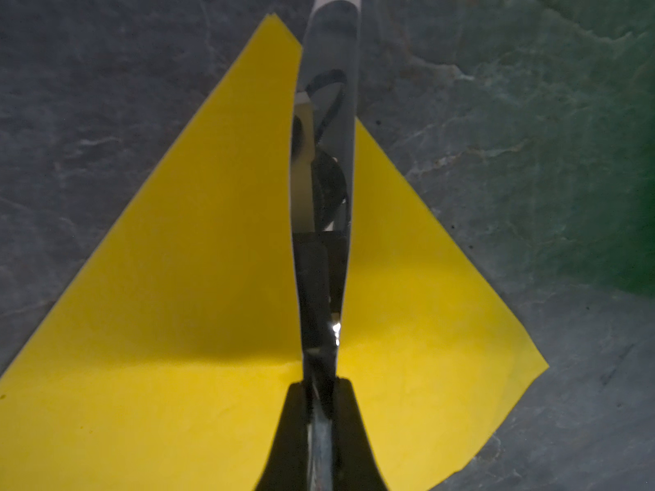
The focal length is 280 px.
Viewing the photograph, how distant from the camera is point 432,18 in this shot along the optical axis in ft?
0.267

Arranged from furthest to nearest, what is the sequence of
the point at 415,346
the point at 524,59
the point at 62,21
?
the point at 415,346, the point at 524,59, the point at 62,21

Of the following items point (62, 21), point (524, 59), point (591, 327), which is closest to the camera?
point (62, 21)

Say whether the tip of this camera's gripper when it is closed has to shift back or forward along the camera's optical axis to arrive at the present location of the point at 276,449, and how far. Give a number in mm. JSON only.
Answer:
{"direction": "back", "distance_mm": 28}

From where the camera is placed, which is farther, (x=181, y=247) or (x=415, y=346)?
(x=415, y=346)

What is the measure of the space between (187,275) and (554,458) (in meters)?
0.262

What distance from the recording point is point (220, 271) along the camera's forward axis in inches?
3.45

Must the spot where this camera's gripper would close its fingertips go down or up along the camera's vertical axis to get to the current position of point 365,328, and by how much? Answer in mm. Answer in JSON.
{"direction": "up", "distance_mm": 18}

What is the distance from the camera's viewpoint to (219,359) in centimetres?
9.8

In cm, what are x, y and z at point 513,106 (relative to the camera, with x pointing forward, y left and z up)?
(9.9, -6.4, 4.5)

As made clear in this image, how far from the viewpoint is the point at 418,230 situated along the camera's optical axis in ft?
0.341

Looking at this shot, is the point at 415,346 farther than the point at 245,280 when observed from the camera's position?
Yes

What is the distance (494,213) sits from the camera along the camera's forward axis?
0.112 metres

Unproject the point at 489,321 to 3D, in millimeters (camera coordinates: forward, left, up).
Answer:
(131, -73, -32)

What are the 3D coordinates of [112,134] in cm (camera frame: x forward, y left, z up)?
(6.9, 5.6, 2.7)

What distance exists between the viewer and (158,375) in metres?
0.094

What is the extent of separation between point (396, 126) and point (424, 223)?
34mm

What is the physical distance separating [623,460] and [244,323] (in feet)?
1.064

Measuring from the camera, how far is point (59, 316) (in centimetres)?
7.9

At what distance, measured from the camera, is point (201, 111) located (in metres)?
0.072

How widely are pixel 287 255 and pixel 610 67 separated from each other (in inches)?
5.21

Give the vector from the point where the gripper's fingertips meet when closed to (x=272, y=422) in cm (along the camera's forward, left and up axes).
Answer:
(2.1, 1.7, -2.0)

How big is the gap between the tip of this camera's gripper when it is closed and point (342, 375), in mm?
25

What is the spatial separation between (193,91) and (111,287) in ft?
0.193

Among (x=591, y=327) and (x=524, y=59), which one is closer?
(x=524, y=59)

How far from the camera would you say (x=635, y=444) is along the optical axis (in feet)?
0.751

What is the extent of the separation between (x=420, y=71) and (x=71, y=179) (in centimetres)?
10.3
